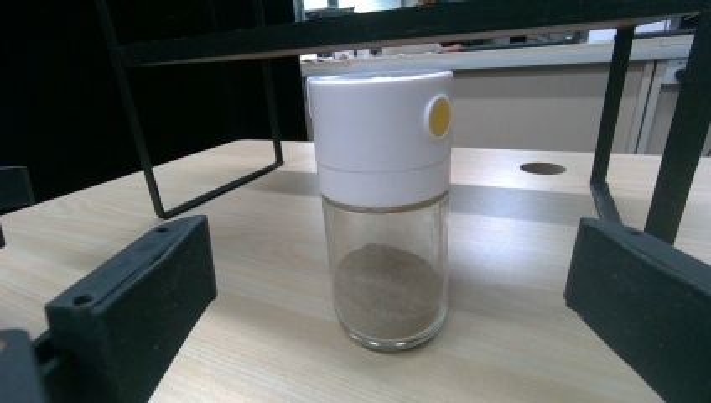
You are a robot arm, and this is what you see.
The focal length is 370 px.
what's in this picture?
a clear container partly filled with a greyish-brown powder stands on a wooden table between two dark gripper jaws, with a dark metal rack around it.

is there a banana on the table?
no, there's no banana on the table.

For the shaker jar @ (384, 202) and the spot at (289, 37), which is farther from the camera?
spot at (289, 37)

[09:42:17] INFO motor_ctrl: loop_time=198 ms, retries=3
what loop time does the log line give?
198 ms

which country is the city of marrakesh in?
morocco

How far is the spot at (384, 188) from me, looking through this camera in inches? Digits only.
7.2

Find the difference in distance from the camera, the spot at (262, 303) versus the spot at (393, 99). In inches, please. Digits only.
4.3

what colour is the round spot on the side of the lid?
the round spot is yellow.

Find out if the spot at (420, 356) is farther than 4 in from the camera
yes

